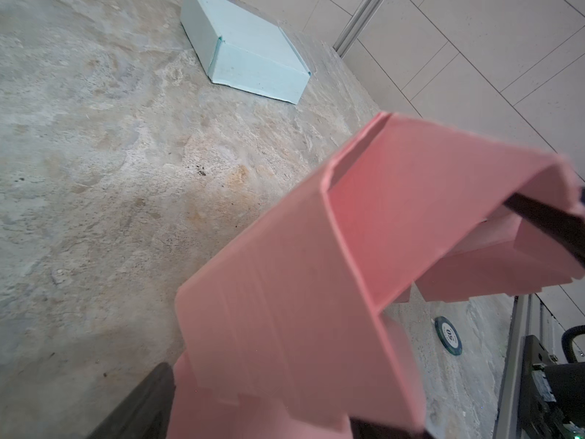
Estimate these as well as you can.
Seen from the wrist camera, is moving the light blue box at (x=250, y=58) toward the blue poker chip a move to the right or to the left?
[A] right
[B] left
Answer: [A] right
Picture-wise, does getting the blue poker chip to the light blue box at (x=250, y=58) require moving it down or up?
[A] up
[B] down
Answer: [A] up
